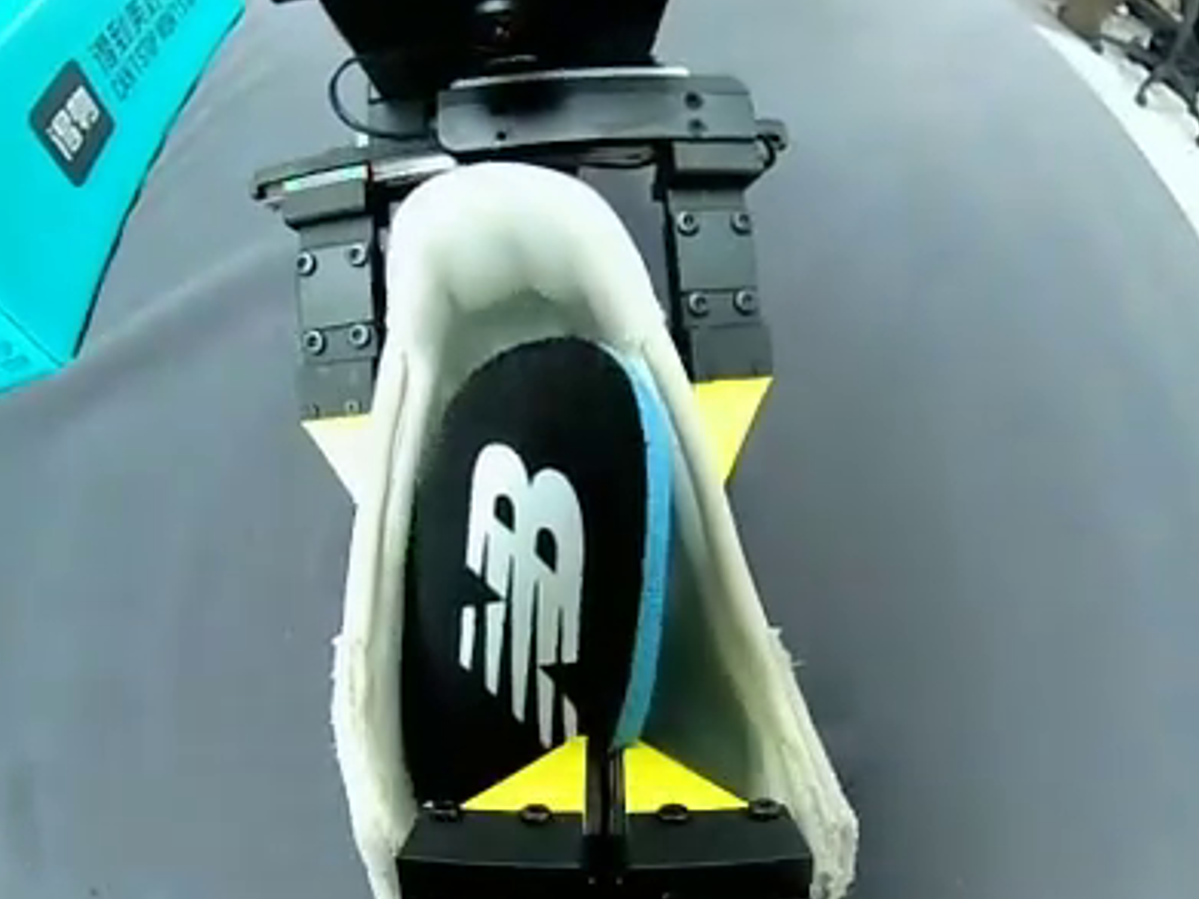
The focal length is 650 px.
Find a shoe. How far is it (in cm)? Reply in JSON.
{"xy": [522, 296], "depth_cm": 12.0}
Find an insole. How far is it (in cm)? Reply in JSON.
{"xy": [584, 486], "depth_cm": 10.9}
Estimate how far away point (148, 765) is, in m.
0.169
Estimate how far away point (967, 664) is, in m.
0.184
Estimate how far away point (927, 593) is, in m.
0.192
